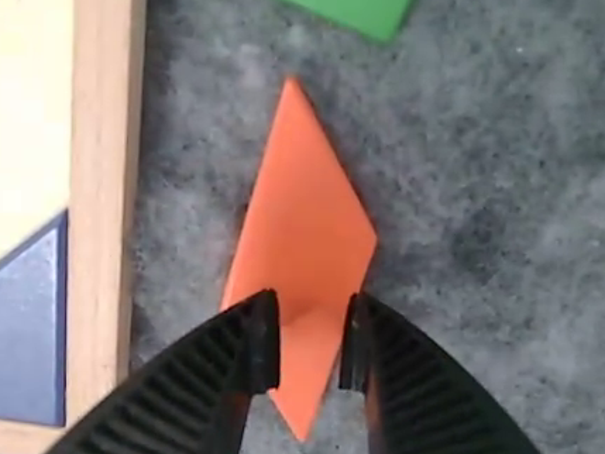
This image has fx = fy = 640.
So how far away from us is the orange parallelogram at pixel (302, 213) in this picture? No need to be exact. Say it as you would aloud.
thirteen centimetres
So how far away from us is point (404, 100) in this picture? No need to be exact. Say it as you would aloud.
twelve centimetres
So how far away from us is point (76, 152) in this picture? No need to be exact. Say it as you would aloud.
twelve centimetres
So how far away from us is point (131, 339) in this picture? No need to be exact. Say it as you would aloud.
fourteen centimetres
